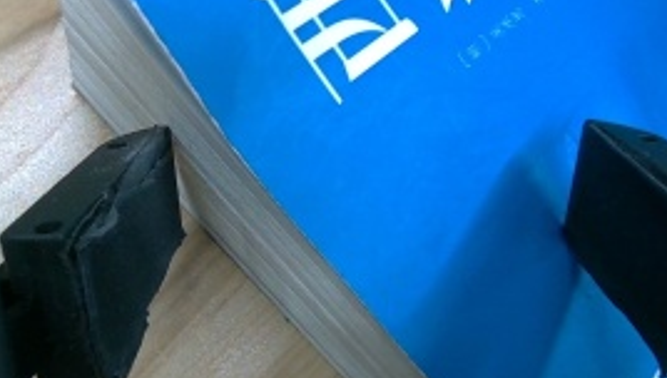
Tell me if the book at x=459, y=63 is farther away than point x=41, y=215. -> yes
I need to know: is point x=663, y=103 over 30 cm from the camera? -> no
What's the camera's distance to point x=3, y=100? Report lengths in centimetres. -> 11.2 cm
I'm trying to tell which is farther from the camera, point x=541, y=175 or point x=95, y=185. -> point x=541, y=175
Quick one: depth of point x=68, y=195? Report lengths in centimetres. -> 7.2 cm
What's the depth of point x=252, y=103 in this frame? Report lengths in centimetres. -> 8.1 cm
